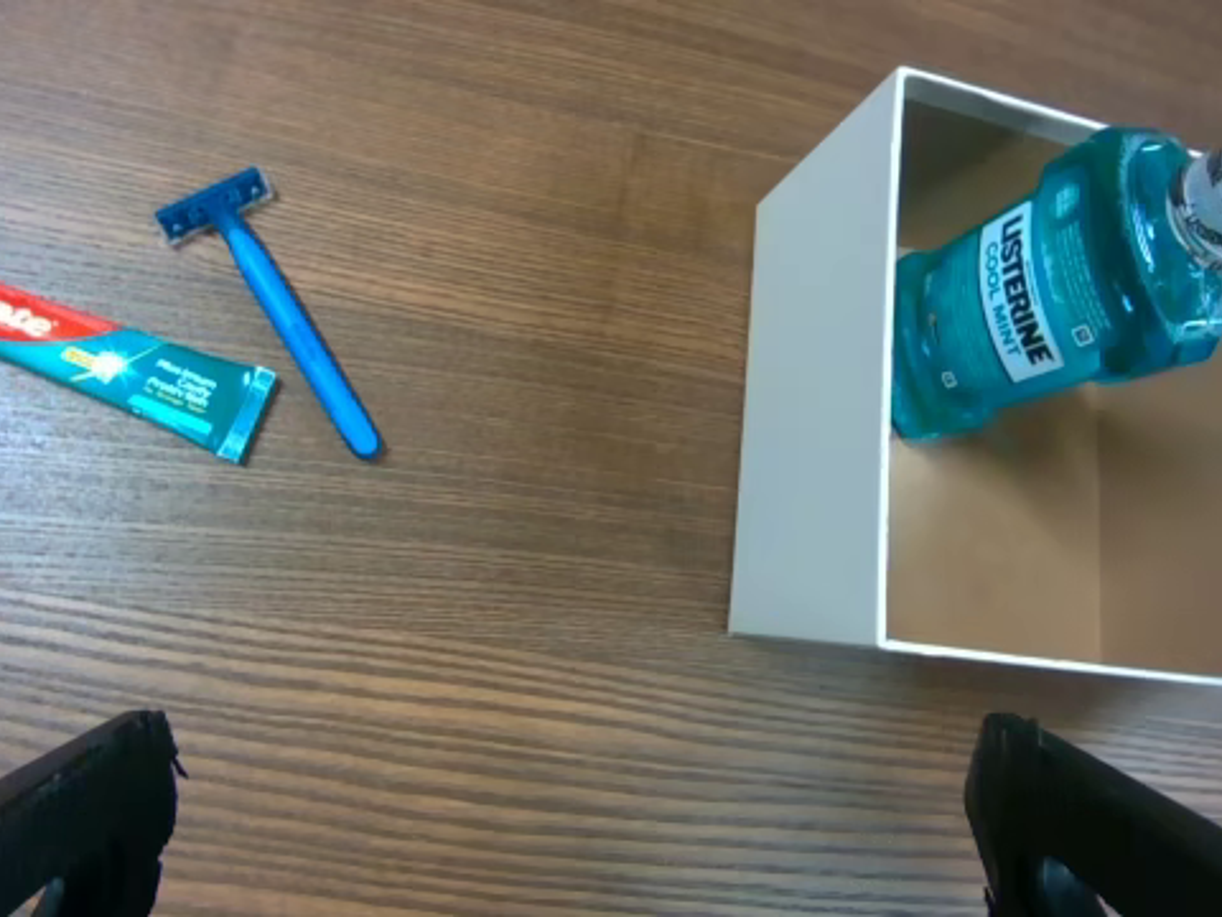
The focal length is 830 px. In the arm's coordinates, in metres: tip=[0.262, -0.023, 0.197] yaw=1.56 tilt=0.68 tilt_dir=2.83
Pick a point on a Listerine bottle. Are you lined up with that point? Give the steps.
Listerine bottle: pixel (1070, 296)
Where the gripper would land if lowered straight down: (434, 659)
Error right in the image ≈ 0.178 m
Error up in the image ≈ 0.112 m
Image right, in the arm's axes = (cos(yaw), sin(yaw)) = (cos(1.56), sin(1.56)) = (0.011, 1.000)
Image up, in the arm's axes = (-sin(yaw), cos(yaw)) = (-1.000, 0.011)
Move = error right * image right + error up * image up = 0.178 * (0.011, 1.000) + 0.112 * (-1.000, 0.011) = (-0.110, 0.179) m
New position = tip + move = (0.262, -0.023) + (-0.110, 0.179) = (0.152, 0.156) m
Distance to move = sqrt((-0.110)^2 + 0.179^2) = 0.210 m
Lined up (within 0.02 m)? 0.210 >= 0.02, so no
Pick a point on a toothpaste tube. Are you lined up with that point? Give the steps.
Toothpaste tube: pixel (176, 385)
Where the gripper would land if lowered straight down: (434, 659)
Error right in the image ≈ -0.092 m
Error up in the image ≈ 0.091 m
Image right, in the arm's axes = (cos(yaw), sin(yaw)) = (cos(1.56), sin(1.56)) = (0.011, 1.000)
Image up, in the arm's axes = (-sin(yaw), cos(yaw)) = (-1.000, 0.011)
Move = error right * image right + error up * image up = -0.092 * (0.011, 1.000) + 0.091 * (-1.000, 0.011) = (-0.092, -0.091) m
New position = tip + move = (0.262, -0.023) + (-0.092, -0.091) = (0.170, -0.114) m
Distance to move = sqrt((-0.092)^2 + (-0.091)^2) = 0.129 m
Lined up (within 0.02 m)? 0.129 >= 0.02, so no
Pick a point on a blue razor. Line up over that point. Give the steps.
Blue razor: pixel (210, 212)
Where the gripper would land if lowered straight down: (434, 659)
Error right in the image ≈ -0.087 m
Error up in the image ≈ 0.156 m
Image right, in the arm's axes = (cos(yaw), sin(yaw)) = (cos(1.56), sin(1.56)) = (0.011, 1.000)
Image up, in the arm's axes = (-sin(yaw), cos(yaw)) = (-1.000, 0.011)
Move = error right * image right + error up * image up = -0.087 * (0.011, 1.000) + 0.156 * (-1.000, 0.011) = (-0.157, -0.085) m
New position = tip + move = (0.262, -0.023) + (-0.157, -0.085) = (0.105, -0.108) m
Distance to move = sqrt((-0.157)^2 + (-0.085)^2) = 0.179 m
Lined up before the move (within 0.02 m)? 0.179 >= 0.02, so no
